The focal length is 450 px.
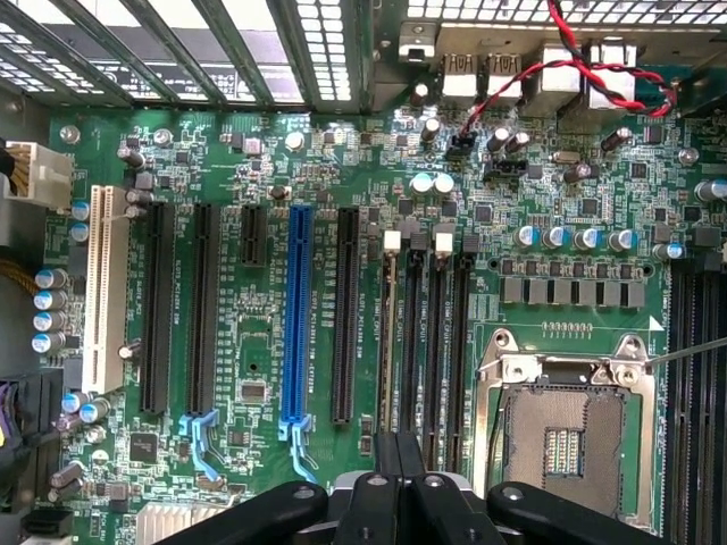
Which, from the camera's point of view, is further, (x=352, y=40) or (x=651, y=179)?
(x=651, y=179)

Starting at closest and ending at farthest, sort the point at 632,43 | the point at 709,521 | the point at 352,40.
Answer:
the point at 352,40 → the point at 632,43 → the point at 709,521

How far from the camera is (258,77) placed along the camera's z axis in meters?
0.169

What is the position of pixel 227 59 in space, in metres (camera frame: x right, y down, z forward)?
(-0.048, -0.078, 0.159)

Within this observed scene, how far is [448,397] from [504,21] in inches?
5.85

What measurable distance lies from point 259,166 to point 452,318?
108 mm

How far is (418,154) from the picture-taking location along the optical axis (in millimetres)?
196

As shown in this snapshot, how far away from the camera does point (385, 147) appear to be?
0.197 metres

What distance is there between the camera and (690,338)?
189 millimetres

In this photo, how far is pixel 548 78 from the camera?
0.547 feet

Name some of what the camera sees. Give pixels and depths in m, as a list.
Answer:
- thin strip (386,342): 0.194 m
- open processor socket (573,427): 0.192 m

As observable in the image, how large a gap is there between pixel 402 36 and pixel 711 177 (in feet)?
0.484

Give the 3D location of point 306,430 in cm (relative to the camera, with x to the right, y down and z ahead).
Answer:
(-2.4, 6.6, 19.3)

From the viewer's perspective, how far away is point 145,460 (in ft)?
0.643

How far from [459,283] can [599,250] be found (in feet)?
0.210

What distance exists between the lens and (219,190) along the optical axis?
0.198 metres

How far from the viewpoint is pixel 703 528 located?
189mm

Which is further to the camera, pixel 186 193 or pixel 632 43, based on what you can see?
pixel 186 193
